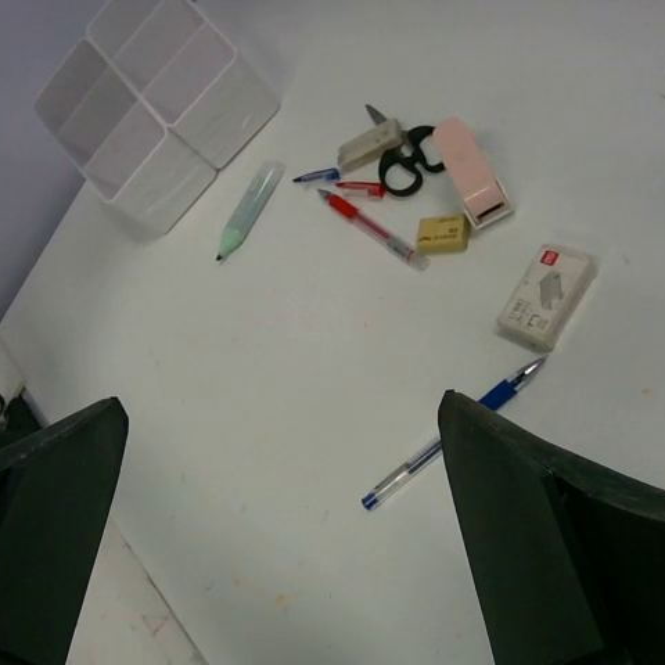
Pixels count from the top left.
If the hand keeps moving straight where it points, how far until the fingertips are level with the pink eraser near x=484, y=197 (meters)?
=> Around 0.196 meters
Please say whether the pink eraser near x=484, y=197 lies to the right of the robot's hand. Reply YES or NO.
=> YES
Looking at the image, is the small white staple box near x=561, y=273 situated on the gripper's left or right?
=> Right
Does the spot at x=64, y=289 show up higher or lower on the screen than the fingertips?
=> Higher
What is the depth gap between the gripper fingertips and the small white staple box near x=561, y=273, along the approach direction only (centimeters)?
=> Around 13.7 centimeters
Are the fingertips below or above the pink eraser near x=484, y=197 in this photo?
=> Below
